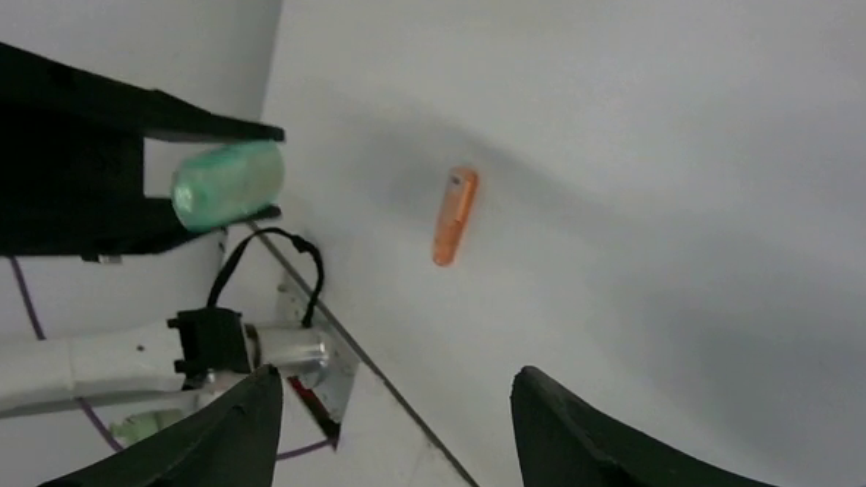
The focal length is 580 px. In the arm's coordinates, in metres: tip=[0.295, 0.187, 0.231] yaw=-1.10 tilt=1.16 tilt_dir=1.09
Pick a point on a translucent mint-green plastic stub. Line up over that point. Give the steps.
Translucent mint-green plastic stub: at (224, 183)
Going straight down, the gripper lands at: (779, 328)
Gap right in the picture ≈ -0.092 m
Gap up in the picture ≈ 0.061 m
Picture right, in the arm's axes = (cos(yaw), sin(yaw)) = (cos(-1.10), sin(-1.10)) = (0.454, -0.891)
Picture up, in the arm's axes = (-sin(yaw), cos(yaw)) = (0.891, 0.454)
Move = gap right * picture right + gap up * picture up = -0.092 * (0.454, -0.891) + 0.061 * (0.891, 0.454) = (0.013, 0.110) m
New position = tip + move = (0.295, 0.187) + (0.013, 0.110) = (0.308, 0.297) m
Distance to move = sqrt(0.013^2 + 0.110^2) = 0.111 m
Lined up before the move (within 0.02 m)? 0.111 >= 0.02, so no
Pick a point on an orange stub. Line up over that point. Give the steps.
Orange stub: at (464, 179)
Going straight down, the gripper lands at: (779, 328)
Gap right in the picture ≈ -0.225 m
Gap up in the picture ≈ 0.109 m
Picture right, in the arm's axes = (cos(yaw), sin(yaw)) = (cos(-1.10), sin(-1.10)) = (0.454, -0.891)
Picture up, in the arm's axes = (-sin(yaw), cos(yaw)) = (0.891, 0.454)
Move = gap right * picture right + gap up * picture up = -0.225 * (0.454, -0.891) + 0.109 * (0.891, 0.454) = (-0.005, 0.250) m
New position = tip + move = (0.295, 0.187) + (-0.005, 0.250) = (0.290, 0.437) m
Distance to move = sqrt((-0.005)^2 + 0.250^2) = 0.250 m
Lined up before the move (within 0.02 m)? 0.250 >= 0.02, so no
